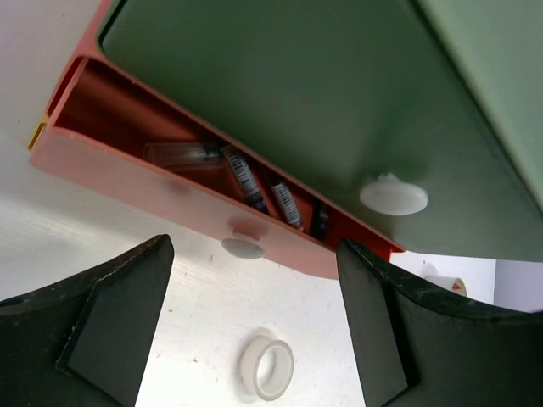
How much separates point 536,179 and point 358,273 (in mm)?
59

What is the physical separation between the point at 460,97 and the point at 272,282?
274mm

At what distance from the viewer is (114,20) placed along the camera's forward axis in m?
0.075

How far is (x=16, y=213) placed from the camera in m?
0.193

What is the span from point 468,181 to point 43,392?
120mm

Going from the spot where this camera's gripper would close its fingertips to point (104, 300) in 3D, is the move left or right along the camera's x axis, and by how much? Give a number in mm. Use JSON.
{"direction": "left", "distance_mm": 38}

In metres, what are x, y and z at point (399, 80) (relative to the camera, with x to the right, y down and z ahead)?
(0.028, -0.026, 0.068)

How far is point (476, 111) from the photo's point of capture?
0.231ft

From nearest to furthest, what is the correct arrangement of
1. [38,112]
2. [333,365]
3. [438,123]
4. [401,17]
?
[401,17] < [438,123] < [38,112] < [333,365]

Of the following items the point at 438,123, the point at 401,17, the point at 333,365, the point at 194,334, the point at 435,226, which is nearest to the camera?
the point at 401,17

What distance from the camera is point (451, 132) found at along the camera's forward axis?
7.9 cm

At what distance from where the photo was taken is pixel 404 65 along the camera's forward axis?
0.064 m

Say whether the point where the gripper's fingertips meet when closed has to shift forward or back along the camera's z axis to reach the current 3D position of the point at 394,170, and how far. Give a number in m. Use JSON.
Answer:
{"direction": "back", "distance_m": 0.046}

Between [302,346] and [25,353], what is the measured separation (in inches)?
12.54

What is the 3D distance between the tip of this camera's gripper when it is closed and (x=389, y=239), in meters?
0.076

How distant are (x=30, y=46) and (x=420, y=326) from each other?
251mm

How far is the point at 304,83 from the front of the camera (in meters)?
0.077

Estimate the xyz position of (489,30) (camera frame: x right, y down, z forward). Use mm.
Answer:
(45, -36, 66)

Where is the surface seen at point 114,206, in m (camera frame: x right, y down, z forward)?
(-0.104, 0.000, 0.229)

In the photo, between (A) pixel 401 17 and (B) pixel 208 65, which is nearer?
(A) pixel 401 17

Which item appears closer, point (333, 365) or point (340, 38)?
point (340, 38)

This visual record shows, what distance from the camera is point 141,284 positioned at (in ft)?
0.377

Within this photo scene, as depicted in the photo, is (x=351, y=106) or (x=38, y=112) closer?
(x=351, y=106)

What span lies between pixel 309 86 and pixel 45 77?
0.661ft

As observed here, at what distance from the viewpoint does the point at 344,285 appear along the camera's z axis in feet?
0.452

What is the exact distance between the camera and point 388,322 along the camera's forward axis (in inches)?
3.46

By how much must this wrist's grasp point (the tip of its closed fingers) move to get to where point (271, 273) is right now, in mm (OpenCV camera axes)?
(12, 48, 172)
